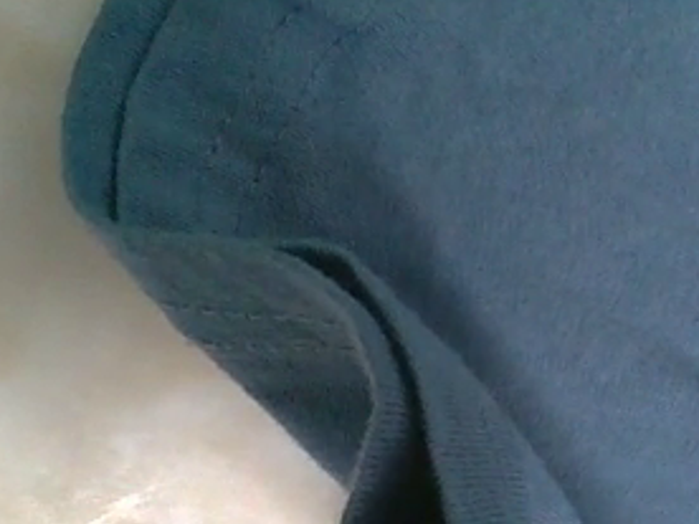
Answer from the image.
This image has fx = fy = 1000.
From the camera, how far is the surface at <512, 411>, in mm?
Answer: Roughly 145 mm.
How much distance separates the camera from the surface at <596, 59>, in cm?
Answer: Depth: 14.2 cm.
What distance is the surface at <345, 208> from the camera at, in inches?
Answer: I'd estimate 5.3 in.
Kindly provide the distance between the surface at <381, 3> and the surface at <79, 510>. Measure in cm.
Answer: Estimated: 7.5 cm.
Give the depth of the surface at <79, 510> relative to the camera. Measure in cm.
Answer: Looks like 13.0 cm.
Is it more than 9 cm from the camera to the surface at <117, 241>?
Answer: Yep
